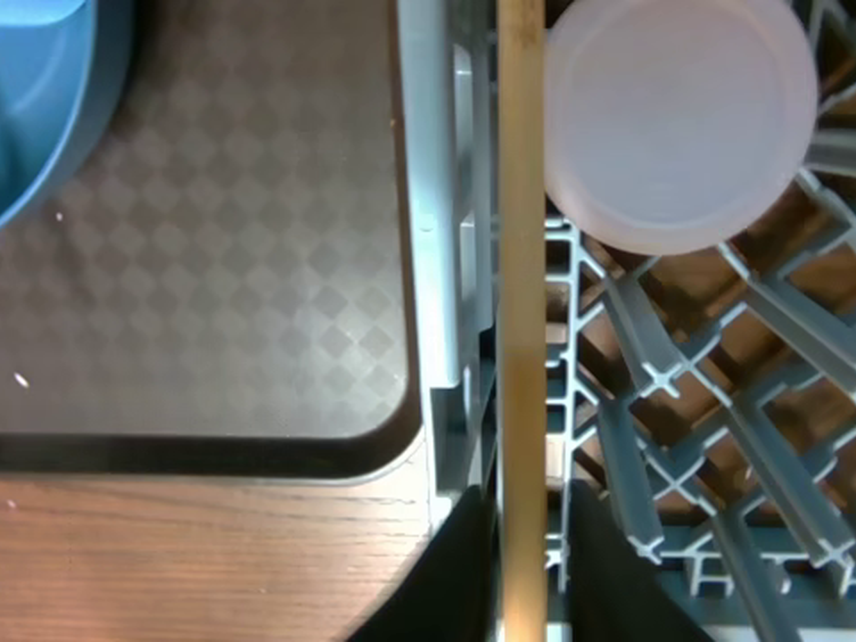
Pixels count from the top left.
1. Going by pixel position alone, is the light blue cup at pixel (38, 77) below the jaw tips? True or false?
False.
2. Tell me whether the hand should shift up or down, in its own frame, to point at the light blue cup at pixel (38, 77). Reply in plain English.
For pointing at the light blue cup at pixel (38, 77), the required vertical shift in the gripper's frame is up.
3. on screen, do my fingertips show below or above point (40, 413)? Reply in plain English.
The fingertips appear below point (40, 413) in the photo.
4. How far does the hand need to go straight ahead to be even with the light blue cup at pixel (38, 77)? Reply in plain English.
Ignoring sideways offset, the light blue cup at pixel (38, 77) is ahead of the fingertips along the approach axis by 0.153 metres.
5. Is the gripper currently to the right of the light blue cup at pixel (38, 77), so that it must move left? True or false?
true
